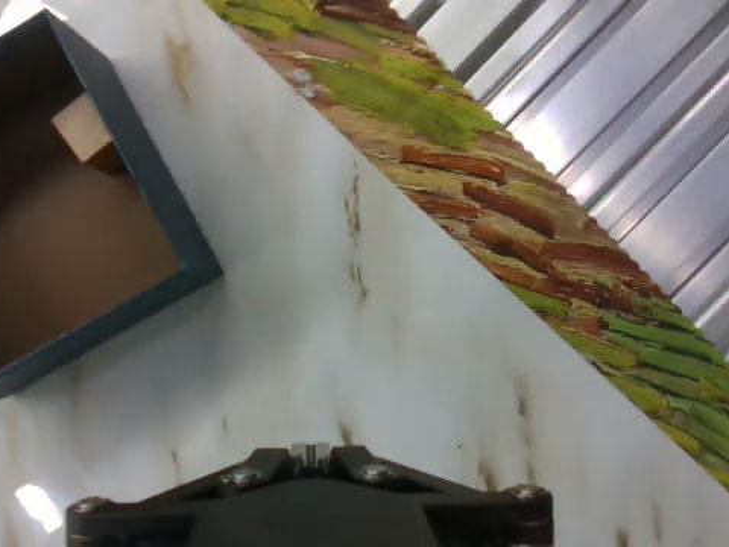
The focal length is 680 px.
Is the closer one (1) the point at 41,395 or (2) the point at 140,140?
(2) the point at 140,140

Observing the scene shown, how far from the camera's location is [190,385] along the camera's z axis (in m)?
0.385

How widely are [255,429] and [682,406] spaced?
22.8 centimetres

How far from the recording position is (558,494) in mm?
375

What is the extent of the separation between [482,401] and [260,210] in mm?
162

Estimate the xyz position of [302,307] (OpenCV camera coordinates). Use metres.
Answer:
(-0.035, 0.019, 0.384)

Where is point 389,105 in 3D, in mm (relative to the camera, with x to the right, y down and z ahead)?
(14, -94, 385)

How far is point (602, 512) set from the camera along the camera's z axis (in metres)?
0.374

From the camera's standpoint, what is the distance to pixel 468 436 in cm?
37.8

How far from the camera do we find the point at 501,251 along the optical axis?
14.92 inches

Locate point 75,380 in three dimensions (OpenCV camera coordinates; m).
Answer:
(-0.167, 0.062, 0.389)

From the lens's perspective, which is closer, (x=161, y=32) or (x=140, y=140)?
(x=140, y=140)

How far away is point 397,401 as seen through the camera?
38.0 centimetres

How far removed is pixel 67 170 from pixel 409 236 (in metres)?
0.202

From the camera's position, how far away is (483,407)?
378 millimetres

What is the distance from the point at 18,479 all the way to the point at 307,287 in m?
0.201

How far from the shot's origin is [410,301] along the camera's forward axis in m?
0.381

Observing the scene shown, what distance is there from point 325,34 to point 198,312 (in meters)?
0.174

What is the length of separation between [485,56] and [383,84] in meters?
0.058

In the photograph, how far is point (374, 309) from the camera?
0.382 metres
